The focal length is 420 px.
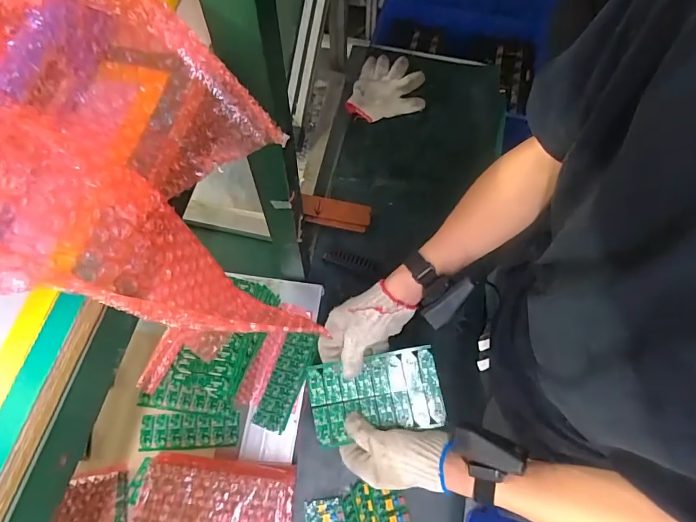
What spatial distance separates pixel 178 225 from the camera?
27.2cm

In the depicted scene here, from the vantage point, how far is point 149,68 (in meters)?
0.276

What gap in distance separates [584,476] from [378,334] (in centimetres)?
24.8

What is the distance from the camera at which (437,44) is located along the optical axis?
142.0cm

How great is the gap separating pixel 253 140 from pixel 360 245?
44.3cm

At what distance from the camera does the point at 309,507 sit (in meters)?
0.588

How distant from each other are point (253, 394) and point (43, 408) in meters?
0.436

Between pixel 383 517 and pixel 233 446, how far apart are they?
234mm

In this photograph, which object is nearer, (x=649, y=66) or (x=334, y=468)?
(x=649, y=66)

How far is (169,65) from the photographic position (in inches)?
11.20

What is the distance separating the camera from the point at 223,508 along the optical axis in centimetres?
48.1

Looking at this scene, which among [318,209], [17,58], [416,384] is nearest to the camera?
[17,58]

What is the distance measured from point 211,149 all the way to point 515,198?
1.083 feet

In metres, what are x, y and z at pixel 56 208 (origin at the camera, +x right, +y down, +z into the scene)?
(-0.145, -0.026, 0.210)

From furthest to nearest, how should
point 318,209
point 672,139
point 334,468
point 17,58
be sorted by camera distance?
point 318,209 > point 334,468 > point 672,139 > point 17,58

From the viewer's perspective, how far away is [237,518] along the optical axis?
0.477 metres

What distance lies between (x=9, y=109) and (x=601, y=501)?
534mm

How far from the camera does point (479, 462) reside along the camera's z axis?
17.02 inches

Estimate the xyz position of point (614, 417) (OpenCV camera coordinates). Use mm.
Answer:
(220, 129, 348)

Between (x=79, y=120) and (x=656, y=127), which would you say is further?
(x=656, y=127)

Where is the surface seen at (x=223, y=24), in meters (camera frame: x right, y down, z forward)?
(-0.084, -0.161, 0.286)

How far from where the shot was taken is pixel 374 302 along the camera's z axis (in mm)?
508

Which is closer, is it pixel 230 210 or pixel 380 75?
pixel 230 210
